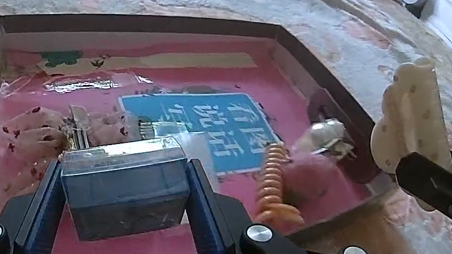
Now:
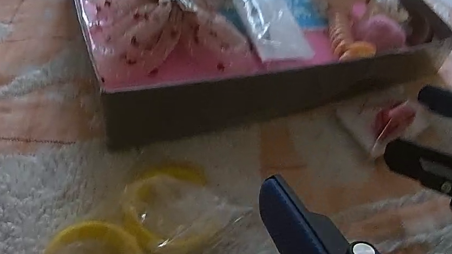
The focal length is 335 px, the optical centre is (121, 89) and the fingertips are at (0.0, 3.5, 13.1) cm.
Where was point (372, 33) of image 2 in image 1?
[302, 177]
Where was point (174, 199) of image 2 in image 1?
out of view
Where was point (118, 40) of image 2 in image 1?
[16, 195]
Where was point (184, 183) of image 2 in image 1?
out of view
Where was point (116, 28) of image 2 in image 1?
[15, 180]
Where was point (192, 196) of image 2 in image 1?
out of view
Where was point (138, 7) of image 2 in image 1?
[38, 160]
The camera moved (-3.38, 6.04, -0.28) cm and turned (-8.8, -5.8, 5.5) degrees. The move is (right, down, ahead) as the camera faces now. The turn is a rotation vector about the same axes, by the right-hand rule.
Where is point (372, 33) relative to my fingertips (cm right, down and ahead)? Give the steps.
Same point in image 1: (302, 177)
Lens distortion: too large to triangulate
Depth ≈ 18.0 cm
Right of the camera ≈ 17.3 cm
Down from the camera ≈ -3.9 cm
From the fingertips = (right, down, depth) - fingertips = (17.3, -3.9, 18.0) - (0.0, 3.5, 13.1) = (17.3, -7.4, 4.9) cm
Between the fingers? no
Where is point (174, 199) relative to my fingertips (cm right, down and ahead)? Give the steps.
Same point in image 1: out of view, so can't triangulate
Depth ≈ 12.3 cm
Right of the camera ≈ 2.0 cm
Down from the camera ≈ 4.2 cm
From the fingertips = (right, down, depth) - fingertips = (2.0, 4.2, 12.3) - (0.0, 3.5, 13.1) = (2.0, 0.7, -0.8) cm
Between the fingers? maybe
